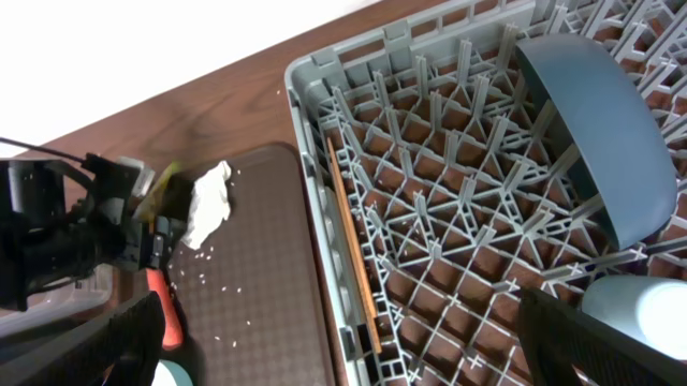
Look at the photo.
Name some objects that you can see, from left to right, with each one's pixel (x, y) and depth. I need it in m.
white crumpled tissue: [209, 206]; 0.505 m
dark brown placemat: [249, 303]; 0.459 m
wooden chopstick: [368, 302]; 0.401 m
gray plastic dish rack: [459, 201]; 0.415 m
white cup: [652, 311]; 0.267 m

